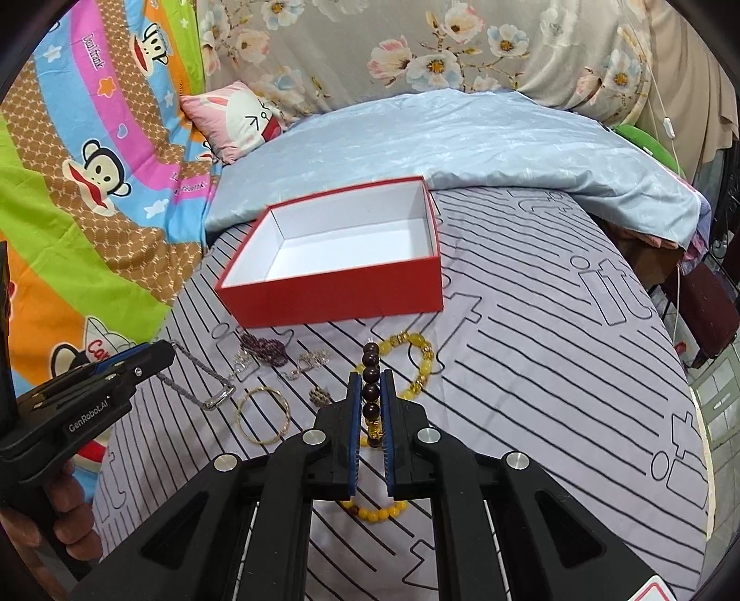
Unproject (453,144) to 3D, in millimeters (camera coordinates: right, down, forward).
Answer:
(171, -350, 510)

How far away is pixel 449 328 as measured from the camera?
0.847 ft

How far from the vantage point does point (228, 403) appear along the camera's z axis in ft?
0.828

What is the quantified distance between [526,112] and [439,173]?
27.34 inches

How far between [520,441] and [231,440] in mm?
246

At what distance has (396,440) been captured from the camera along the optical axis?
2.90 inches

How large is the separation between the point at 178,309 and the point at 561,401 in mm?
497

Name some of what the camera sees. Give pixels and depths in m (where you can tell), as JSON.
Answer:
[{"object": "dark brown wooden bead bracelet", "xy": [371, 393]}, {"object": "grey striped bedsheet", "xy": [531, 370], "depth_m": 0.210}, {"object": "thin gold bangle", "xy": [263, 416]}]

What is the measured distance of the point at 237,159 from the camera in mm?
834

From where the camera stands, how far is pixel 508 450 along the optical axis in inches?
6.86

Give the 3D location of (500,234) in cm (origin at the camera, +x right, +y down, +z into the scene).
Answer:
(16.4, -9.8, 33.1)

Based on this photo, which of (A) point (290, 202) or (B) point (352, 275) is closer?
(B) point (352, 275)

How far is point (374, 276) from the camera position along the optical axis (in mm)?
242

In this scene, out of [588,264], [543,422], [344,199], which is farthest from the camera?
[344,199]

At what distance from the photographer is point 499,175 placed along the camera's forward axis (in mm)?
400

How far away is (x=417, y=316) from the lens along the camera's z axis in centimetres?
27.5

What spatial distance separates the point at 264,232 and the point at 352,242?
0.416ft

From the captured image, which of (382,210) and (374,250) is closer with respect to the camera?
(374,250)
